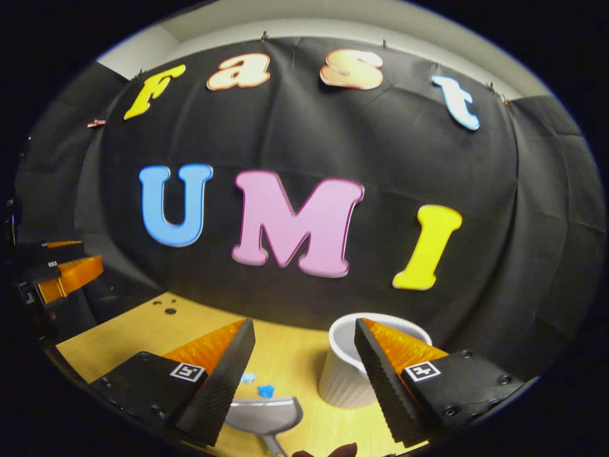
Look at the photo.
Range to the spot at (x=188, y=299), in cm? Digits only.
82.5
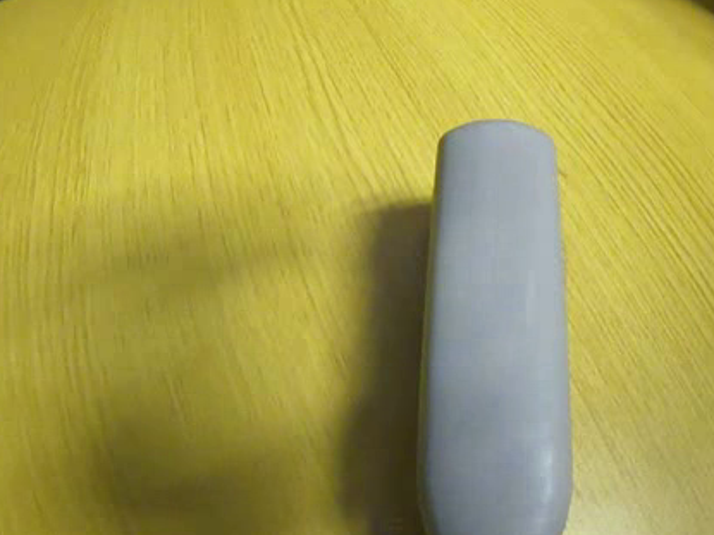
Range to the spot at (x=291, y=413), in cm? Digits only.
17.4
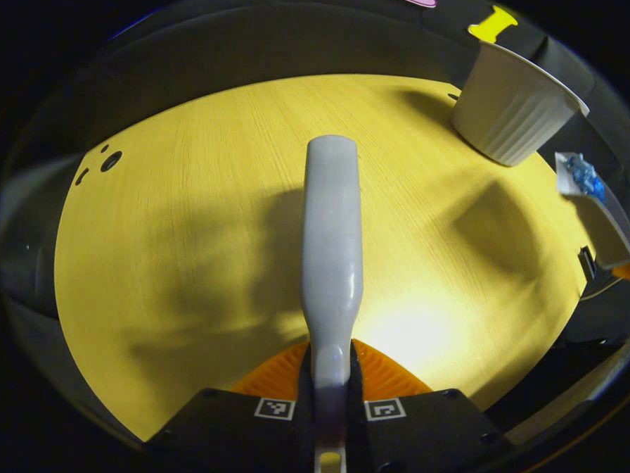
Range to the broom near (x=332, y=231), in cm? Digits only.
10.8
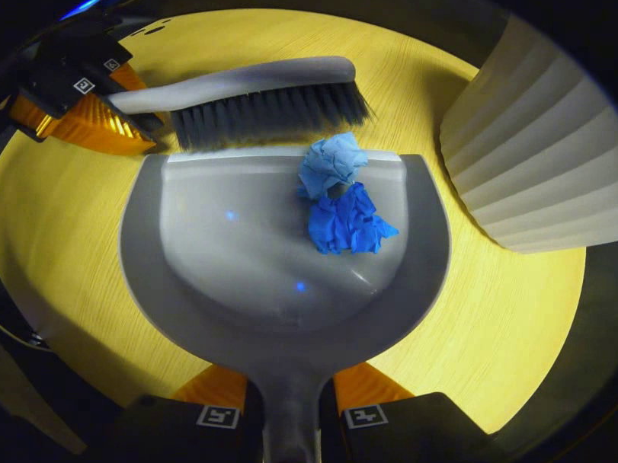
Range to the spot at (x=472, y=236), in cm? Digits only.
19.9
